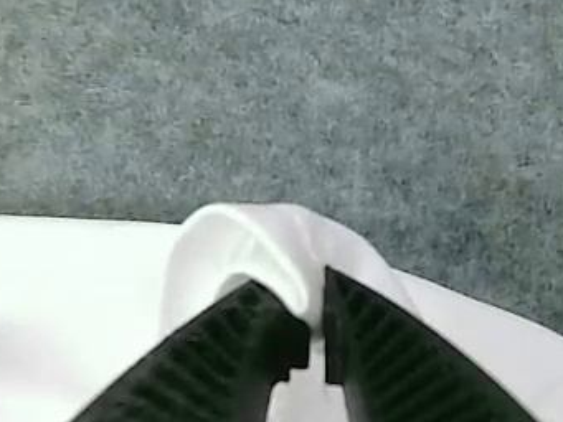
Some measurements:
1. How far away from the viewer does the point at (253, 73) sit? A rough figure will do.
About 214 millimetres from the camera.
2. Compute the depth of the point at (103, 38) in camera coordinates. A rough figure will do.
The camera is 221 millimetres from the point at (103, 38).
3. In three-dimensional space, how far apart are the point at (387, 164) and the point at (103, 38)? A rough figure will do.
The distance is about 89 millimetres.
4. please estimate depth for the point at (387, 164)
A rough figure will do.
It's roughly 204 millimetres from the lens.
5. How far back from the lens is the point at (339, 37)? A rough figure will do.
Somewhere near 213 millimetres.
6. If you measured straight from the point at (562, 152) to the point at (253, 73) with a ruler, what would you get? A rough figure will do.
Straight line: 89 millimetres.
